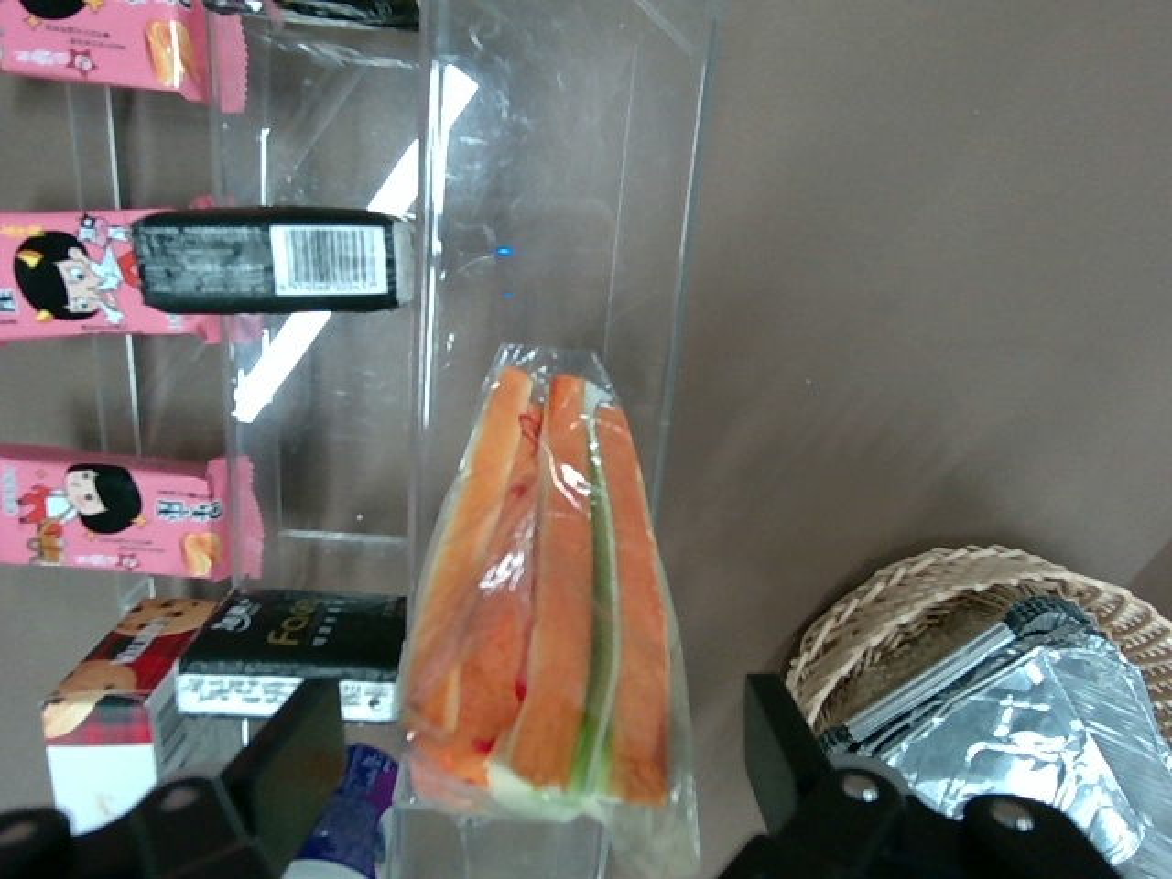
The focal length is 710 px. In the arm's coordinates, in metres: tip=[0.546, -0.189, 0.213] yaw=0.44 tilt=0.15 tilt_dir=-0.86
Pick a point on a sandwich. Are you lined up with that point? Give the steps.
Sandwich: at (552, 607)
Going straight down, the gripper lands at: (549, 682)
Gap right in the picture ≈ 0.002 m
Gap up in the picture ≈ 0.022 m
Picture right, in the arm's axes = (cos(yaw), sin(yaw)) = (cos(0.44), sin(0.44)) = (0.905, 0.426)
Picture up, in the arm's axes = (-sin(yaw), cos(yaw)) = (-0.426, 0.905)
Move = gap right × picture right + gap up × picture up = 0.002 × (0.905, 0.426) + 0.022 × (-0.426, 0.905) = (-0.008, 0.021) m
Goal = tip + move = (0.546, -0.189) + (-0.008, 0.021) = (0.538, -0.168) m
Distance to move = √((-0.008)² + 0.021²) = 0.022 m
Lined up (within 0.02 m)? 0.022 ≥ 0.02, so no
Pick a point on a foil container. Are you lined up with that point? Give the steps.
Foil container: at (1008, 704)
Going straight down, the gripper lands at: (549, 682)
Gap right in the picture ≈ 0.225 m
Gap up in the picture ≈ -0.139 m
Picture right, in the arm's axes = (cos(yaw), sin(yaw)) = (cos(0.44), sin(0.44)) = (0.905, 0.426)
Picture up, in the arm's axes = (-sin(yaw), cos(yaw)) = (-0.426, 0.905)
Move = gap right × picture right + gap up × picture up = 0.225 × (0.905, 0.426) + (-0.139) × (-0.426, 0.905) = (0.263, -0.030) m
Goal = tip + move = (0.546, -0.189) + (0.263, -0.030) = (0.809, -0.219) m
Distance to move = √(0.263² + (-0.030)²) = 0.265 m
Lined up (within 0.02 m)? 0.265 ≥ 0.02, so no
